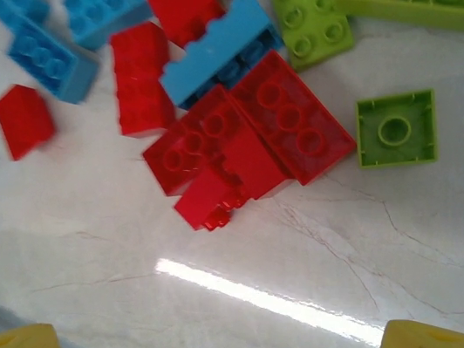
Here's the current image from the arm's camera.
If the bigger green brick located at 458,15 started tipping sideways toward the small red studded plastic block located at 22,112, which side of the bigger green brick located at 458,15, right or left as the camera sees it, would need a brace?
Left
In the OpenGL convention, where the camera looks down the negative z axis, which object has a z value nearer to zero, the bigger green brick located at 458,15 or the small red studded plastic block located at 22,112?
The bigger green brick
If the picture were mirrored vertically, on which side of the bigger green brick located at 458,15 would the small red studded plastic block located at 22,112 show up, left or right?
Left
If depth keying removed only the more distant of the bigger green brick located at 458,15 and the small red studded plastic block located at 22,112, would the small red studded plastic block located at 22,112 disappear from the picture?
Yes
